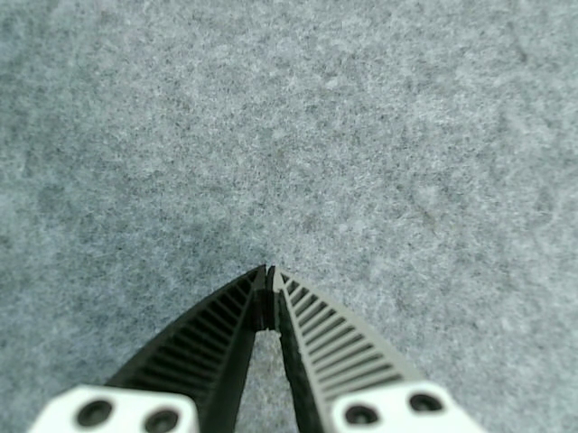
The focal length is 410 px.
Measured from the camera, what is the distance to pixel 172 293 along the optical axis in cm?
13.6

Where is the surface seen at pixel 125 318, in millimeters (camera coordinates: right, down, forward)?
(-51, 35, 135)

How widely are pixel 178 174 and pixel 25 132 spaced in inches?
2.09

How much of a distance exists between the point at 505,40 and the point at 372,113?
5.5 cm

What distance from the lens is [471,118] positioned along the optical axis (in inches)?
5.74

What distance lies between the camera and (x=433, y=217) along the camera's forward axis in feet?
0.469

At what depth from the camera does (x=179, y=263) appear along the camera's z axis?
13.7cm

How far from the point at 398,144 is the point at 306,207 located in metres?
0.039

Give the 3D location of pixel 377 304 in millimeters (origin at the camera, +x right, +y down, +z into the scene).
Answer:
(33, 32, 141)

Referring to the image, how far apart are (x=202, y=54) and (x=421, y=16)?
7.9cm

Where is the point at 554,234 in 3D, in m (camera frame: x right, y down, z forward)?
(0.095, 0.007, 0.143)

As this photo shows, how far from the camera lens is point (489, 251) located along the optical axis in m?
0.143

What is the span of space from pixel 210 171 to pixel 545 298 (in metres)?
0.123

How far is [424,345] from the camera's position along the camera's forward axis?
0.140 metres

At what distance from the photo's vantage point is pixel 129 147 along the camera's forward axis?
0.140 meters

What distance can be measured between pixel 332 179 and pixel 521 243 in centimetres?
6.9

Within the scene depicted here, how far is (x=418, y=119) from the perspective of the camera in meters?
0.145

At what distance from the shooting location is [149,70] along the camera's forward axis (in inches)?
5.54
